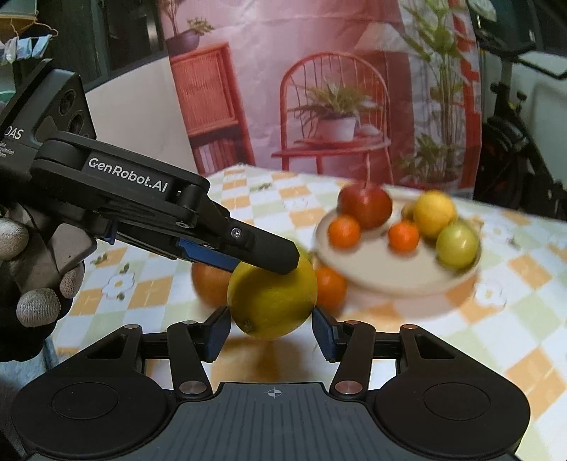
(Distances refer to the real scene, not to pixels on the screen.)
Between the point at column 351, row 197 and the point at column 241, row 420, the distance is 29 centimetres.
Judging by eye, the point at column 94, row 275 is 35 centimetres from the camera.
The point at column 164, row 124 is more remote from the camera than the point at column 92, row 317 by 82 centimetres.
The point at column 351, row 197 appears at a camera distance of 30 centimetres.
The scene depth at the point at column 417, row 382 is 5 centimetres.
